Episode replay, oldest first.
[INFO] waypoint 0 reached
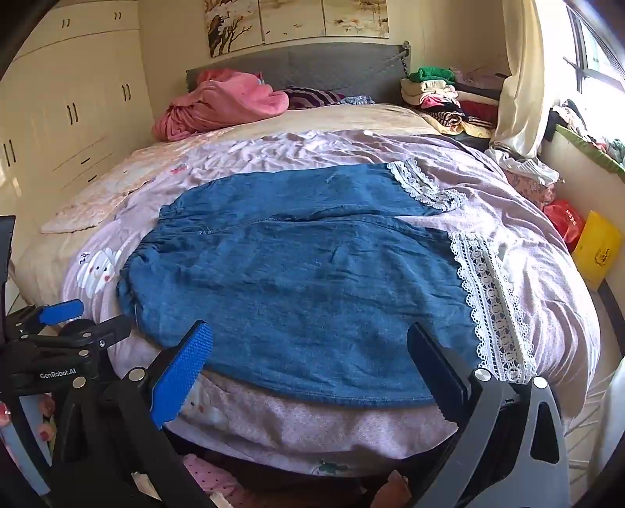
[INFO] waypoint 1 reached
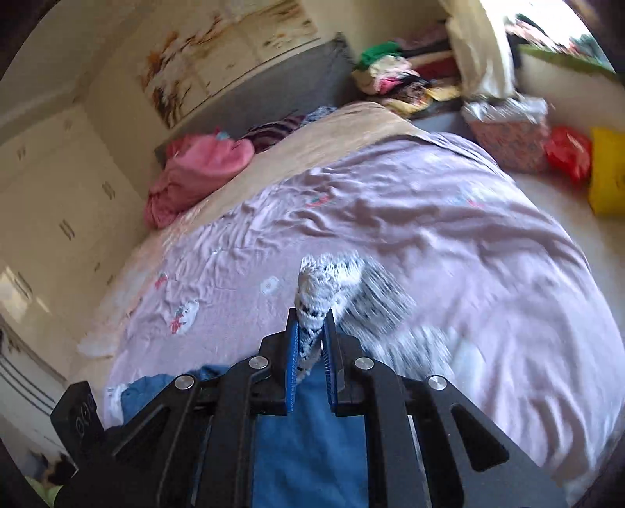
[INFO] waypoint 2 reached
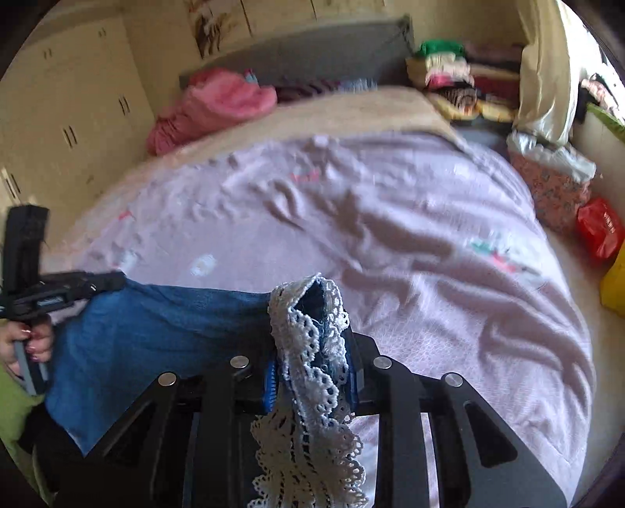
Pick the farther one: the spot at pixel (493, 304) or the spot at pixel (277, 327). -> The spot at pixel (493, 304) is the more distant one.
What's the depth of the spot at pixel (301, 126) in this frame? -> Depth: 30.1 inches.
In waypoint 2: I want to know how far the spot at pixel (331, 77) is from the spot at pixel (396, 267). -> Just about 74.6 inches.
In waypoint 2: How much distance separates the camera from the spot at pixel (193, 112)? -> The spot at pixel (193, 112) sits about 41.7 inches away.
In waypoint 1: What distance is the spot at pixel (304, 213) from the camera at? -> Somewhere near 19.8 inches.
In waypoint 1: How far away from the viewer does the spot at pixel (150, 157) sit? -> I'd estimate 86.0 inches.
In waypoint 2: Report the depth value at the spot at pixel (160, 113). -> Estimated at 51.3 inches.
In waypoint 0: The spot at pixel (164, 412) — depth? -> Close to 2.4 inches.
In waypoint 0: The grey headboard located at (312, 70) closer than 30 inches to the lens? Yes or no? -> no
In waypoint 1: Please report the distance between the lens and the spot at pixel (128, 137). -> 78.6 inches, roughly.
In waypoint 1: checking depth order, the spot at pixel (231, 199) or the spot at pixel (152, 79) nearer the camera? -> The spot at pixel (231, 199) is in front.
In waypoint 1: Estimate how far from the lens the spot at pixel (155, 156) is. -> Approximately 80.0 inches.
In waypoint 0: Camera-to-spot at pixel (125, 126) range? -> Maybe 70.6 inches.
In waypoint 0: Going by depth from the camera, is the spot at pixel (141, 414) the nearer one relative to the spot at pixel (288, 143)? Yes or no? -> yes
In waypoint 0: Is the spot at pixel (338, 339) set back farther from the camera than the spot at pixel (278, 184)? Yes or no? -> no
